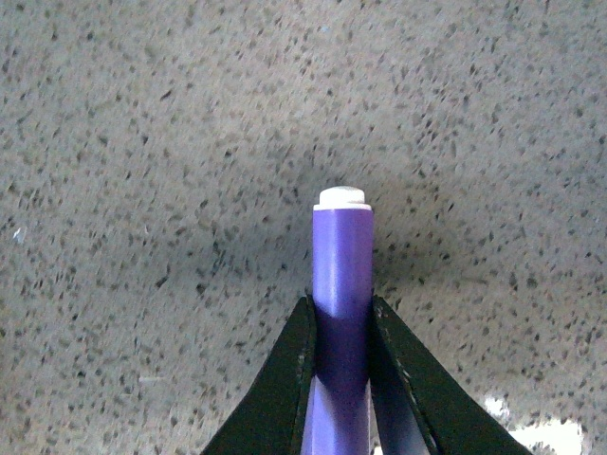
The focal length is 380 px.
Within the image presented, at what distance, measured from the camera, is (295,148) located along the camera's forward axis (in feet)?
0.35

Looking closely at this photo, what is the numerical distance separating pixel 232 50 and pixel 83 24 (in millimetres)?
43

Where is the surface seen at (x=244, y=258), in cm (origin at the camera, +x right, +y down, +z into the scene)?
(-1.6, 0.7, 10.6)

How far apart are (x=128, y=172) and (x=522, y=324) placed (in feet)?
0.40

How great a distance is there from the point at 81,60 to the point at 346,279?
9.6cm

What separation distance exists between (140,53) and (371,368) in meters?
0.10

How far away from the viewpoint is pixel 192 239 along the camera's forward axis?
4.17 inches

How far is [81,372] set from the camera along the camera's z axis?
0.10 meters

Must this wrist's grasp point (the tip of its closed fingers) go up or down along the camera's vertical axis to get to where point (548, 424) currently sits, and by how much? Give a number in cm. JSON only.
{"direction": "down", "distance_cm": 3.5}

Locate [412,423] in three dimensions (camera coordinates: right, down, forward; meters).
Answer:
(0.020, 0.035, 0.070)

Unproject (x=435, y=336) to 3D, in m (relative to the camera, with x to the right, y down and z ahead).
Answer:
(0.038, 0.030, 0.108)

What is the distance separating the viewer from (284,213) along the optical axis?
106 mm

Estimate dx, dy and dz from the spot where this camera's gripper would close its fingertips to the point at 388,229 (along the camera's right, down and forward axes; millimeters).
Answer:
(15, -22, 6)

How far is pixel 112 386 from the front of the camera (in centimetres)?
10.4

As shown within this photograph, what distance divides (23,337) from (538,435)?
149 mm

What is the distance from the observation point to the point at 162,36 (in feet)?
0.35

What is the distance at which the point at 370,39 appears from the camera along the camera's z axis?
109 mm

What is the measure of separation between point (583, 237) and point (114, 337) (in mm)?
138

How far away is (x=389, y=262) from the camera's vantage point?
0.11 m

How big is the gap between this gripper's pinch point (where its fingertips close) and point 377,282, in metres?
0.01

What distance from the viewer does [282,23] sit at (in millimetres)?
108

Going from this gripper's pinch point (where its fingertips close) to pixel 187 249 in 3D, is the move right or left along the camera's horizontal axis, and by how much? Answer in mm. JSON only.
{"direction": "left", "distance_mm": 41}
